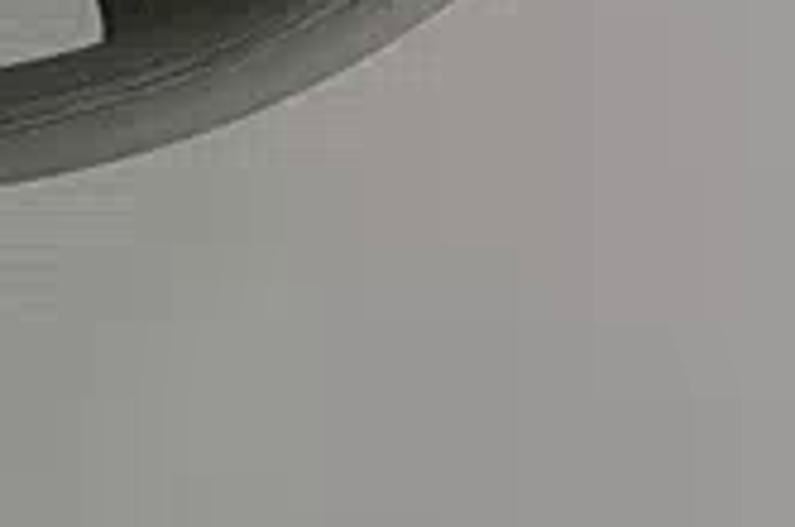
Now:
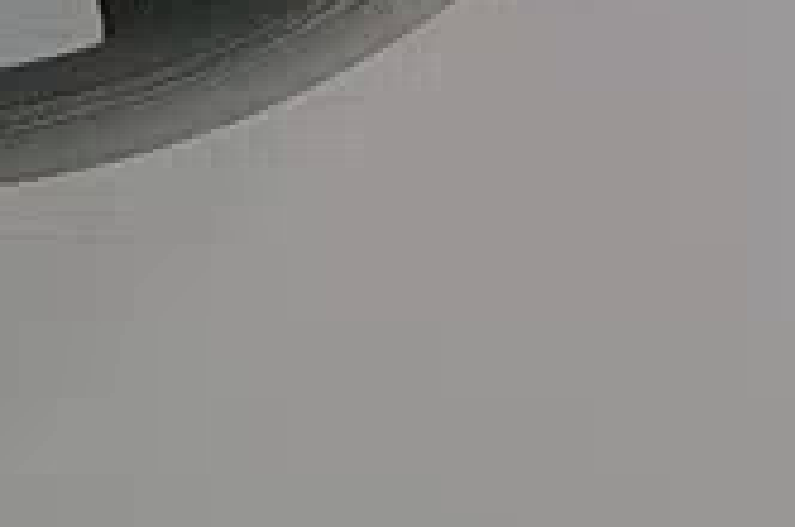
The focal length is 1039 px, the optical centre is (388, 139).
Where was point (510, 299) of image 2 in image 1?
[474, 300]
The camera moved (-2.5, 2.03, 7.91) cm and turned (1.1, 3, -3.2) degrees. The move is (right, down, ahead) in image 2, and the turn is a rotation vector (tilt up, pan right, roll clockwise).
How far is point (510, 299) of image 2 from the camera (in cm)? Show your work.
Match in image 1: (474, 300)
Lens distortion: small
Corrected for the turn = (474, 300) rotated by (-1.1, -3, 3.2) degrees = (410, 323)
Parallax in x = 410 - 510 = -100 px
Pixels from centre = 410 - 388 = 22 px
Depth = (focal length * move right - pixels from centre * move ahead) / parallax = (1039 * (-2.5) - 22 * 7.91) / (-100) = (-2597.5 - 174.02) / (-100) = -2771.52 / (-100) = 27.7 cm
